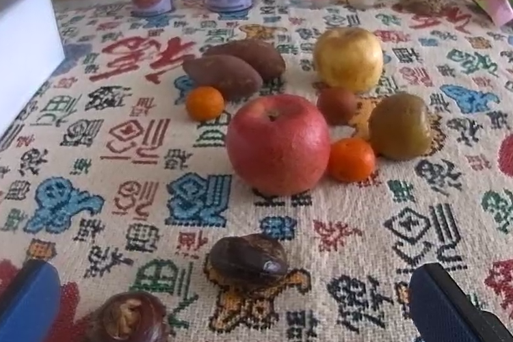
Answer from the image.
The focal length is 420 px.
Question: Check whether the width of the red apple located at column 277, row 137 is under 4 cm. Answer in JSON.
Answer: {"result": false}

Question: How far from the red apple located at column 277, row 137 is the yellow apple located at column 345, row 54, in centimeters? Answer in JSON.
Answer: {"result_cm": 14.2}

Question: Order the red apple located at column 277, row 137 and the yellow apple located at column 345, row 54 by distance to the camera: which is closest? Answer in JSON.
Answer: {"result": "red apple"}

